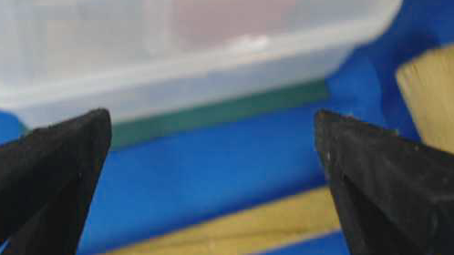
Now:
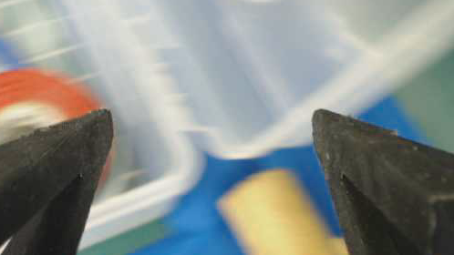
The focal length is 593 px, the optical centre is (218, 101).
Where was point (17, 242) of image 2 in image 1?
on the gripper
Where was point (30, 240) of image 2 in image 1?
on the gripper
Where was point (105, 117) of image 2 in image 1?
on the gripper
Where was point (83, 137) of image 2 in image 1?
on the gripper
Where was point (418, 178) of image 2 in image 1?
on the gripper
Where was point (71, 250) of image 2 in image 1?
on the gripper
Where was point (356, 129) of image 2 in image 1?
on the gripper
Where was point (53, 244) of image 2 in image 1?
on the gripper
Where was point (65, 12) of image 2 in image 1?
out of view
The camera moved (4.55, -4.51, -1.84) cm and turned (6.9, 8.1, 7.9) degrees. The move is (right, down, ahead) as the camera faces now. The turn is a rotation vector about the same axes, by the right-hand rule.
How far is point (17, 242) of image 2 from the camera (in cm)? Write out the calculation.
Same point in image 1: it moves with the camera, so can't triangulate
Depth by eye ≈ 12.3 cm
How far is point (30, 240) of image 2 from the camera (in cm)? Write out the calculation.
Same point in image 1: it moves with the camera, so can't triangulate
Depth by eye ≈ 12.3 cm
